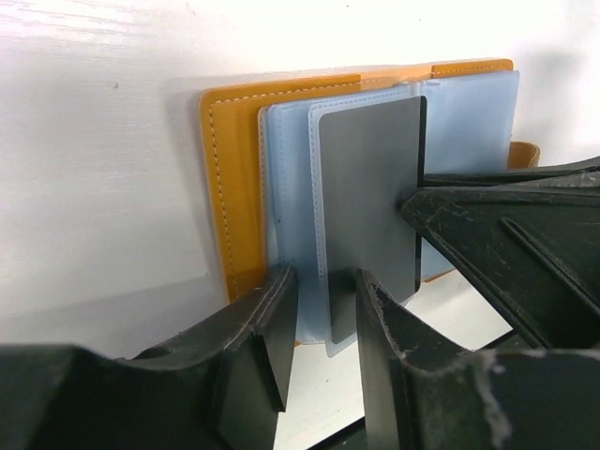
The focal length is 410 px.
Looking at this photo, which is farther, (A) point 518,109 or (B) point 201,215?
(A) point 518,109

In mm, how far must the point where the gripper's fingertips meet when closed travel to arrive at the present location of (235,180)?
47

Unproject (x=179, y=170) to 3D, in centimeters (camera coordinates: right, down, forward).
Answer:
(-3.6, -1.6, 12.6)

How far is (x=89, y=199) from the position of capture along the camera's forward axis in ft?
0.380

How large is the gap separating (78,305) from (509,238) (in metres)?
0.141

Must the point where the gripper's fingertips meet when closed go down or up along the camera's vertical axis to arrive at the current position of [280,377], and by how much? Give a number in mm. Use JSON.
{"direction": "down", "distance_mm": 22}

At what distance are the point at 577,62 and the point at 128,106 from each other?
25.3 cm

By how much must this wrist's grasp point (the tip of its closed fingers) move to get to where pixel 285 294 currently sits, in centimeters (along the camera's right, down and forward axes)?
(-1.3, 0.2, -3.0)

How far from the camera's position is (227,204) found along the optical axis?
5.30 inches

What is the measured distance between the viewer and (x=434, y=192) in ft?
0.493

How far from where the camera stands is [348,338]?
6.64 inches

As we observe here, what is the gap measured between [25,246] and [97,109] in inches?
1.57

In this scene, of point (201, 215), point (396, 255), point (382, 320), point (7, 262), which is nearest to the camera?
point (382, 320)

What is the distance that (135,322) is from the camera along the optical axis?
0.435 feet

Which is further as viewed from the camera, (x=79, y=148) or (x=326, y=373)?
(x=326, y=373)

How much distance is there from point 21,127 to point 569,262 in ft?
0.543

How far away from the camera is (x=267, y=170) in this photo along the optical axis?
134 millimetres

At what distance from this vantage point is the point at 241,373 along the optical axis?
0.067 metres

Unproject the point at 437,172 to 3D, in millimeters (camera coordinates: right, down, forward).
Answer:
(60, -23, 173)

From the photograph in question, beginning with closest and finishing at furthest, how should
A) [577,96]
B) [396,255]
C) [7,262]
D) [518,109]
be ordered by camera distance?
[7,262] < [396,255] < [518,109] < [577,96]

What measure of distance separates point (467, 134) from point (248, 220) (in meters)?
0.106

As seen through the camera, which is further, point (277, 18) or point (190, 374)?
point (277, 18)

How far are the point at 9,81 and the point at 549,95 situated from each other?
251 mm

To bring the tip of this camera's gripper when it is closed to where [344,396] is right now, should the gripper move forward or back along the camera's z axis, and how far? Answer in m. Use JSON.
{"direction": "forward", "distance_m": 0.053}

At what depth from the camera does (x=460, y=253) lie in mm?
148

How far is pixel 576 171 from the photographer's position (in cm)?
14.9

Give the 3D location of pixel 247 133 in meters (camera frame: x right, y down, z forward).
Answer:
(-0.016, -0.029, 0.130)
